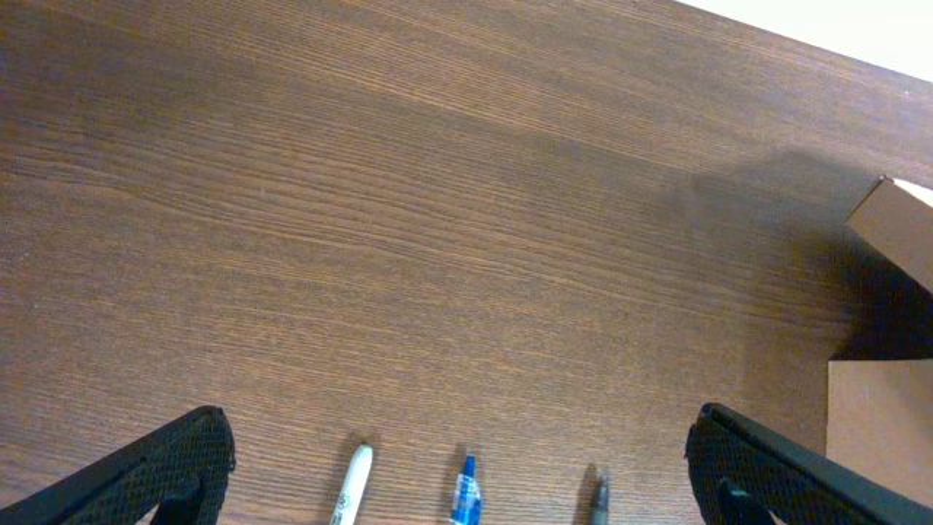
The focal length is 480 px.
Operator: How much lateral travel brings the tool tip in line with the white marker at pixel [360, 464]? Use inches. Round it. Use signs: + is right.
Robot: -2
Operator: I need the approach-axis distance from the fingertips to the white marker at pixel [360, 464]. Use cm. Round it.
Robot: 11
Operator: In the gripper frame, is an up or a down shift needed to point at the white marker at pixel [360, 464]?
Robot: down
